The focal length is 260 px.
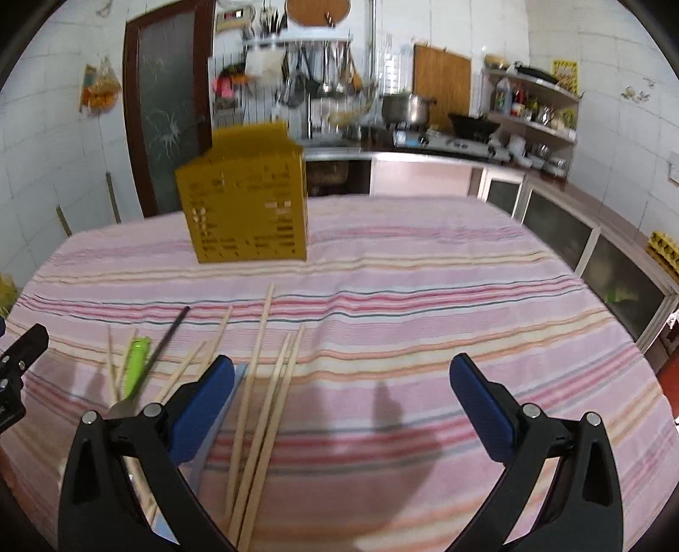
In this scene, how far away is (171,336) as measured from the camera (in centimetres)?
21.3

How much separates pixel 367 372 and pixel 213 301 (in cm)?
17.4

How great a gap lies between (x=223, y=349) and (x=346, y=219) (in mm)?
269

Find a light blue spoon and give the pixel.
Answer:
[212, 433]

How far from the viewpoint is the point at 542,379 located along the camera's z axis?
6.64 inches

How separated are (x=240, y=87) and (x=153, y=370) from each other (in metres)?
1.526

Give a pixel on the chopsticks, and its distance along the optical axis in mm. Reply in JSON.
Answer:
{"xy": [272, 382], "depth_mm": 184}

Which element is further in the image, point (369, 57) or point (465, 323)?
point (369, 57)

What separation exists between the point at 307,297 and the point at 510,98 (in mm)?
1909

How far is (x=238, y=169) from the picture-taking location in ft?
0.825

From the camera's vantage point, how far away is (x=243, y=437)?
146mm

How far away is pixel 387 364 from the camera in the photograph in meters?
0.198

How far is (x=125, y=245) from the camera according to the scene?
35.2cm

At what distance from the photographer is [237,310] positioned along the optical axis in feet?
0.808

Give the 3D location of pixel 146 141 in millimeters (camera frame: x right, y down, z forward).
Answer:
(-1245, -881, 1158)

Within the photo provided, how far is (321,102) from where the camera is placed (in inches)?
47.69

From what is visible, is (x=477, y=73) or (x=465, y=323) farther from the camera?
(x=477, y=73)

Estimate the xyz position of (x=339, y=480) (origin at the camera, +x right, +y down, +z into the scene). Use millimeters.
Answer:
(-1, 124, 126)

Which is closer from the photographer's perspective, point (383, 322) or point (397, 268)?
point (383, 322)
